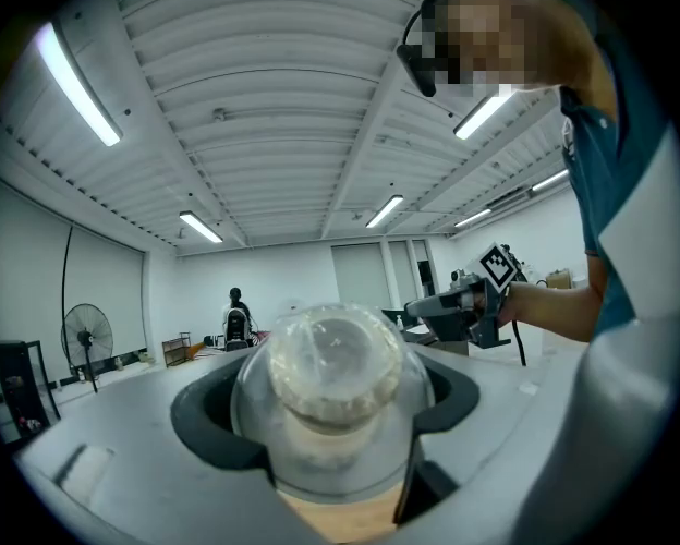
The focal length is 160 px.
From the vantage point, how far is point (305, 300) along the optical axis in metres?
4.072

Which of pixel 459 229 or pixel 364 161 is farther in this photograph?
pixel 459 229

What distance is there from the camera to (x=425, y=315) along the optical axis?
0.789 ft

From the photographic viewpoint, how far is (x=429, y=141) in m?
1.653

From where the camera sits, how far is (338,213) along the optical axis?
3.326 m

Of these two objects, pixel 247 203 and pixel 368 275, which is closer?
pixel 247 203

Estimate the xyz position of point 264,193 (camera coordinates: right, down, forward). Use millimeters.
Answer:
(-1158, -1217, 2236)

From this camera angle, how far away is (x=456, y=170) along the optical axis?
229.4 cm

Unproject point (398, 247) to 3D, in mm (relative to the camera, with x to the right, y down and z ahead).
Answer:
(1937, -813, 5261)

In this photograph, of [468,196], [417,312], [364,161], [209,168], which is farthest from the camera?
[468,196]

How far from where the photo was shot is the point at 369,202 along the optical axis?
315.0cm

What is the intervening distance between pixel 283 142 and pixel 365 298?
4051 millimetres

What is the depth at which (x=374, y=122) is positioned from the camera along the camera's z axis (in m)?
1.206

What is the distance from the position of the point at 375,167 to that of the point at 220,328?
4.663 metres

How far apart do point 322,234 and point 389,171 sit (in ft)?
7.529

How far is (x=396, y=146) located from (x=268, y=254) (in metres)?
3.612

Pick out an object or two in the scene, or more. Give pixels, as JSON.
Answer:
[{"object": "clear container", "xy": [335, 375]}]

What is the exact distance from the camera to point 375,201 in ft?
10.312
